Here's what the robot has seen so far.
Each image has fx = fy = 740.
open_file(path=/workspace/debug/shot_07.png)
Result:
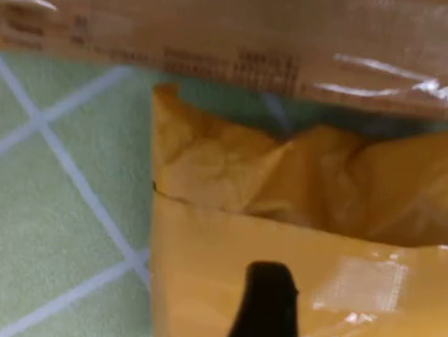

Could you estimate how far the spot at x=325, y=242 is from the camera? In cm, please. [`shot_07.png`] 14.2 centimeters
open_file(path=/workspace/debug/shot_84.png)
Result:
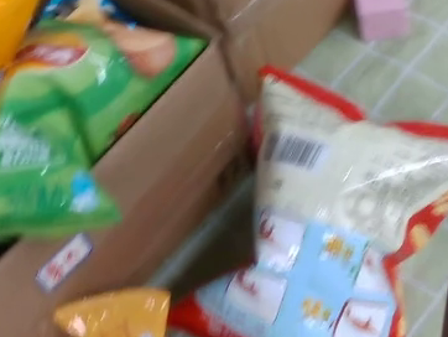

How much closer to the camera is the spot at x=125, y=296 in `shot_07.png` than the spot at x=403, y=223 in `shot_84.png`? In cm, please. 27.8 centimeters
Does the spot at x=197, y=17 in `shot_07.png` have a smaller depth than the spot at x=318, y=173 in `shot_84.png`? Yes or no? yes
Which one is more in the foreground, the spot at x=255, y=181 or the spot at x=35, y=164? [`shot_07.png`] the spot at x=255, y=181
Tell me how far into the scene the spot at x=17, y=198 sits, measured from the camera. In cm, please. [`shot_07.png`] 17.3 centimeters
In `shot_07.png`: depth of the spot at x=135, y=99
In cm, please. 16.4 centimeters
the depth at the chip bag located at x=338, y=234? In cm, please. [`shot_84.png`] 44.0 centimeters
